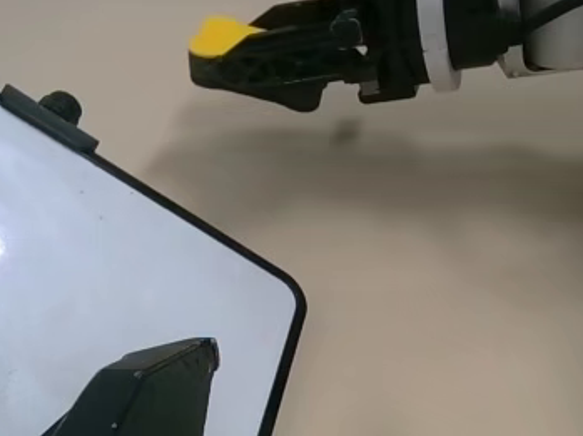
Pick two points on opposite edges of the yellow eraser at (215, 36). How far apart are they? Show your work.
True size ≈ 2.6 cm
Endpoints: (191, 52), (239, 21)
Apparent size = √((239 − 191)² + (52 − 21)²) = 57 px
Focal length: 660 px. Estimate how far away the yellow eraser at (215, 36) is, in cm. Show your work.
Depth = focal length × true size / apparent size = 660 × 2.6 / 57 = 30.1 cm
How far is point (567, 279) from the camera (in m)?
0.276
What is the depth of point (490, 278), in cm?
27.7
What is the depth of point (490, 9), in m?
0.260
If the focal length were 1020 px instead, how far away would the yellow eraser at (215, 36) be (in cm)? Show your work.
Depth = focal length × true size / apparent size = 1020 × 2.6 / 57 = 46.5 cm
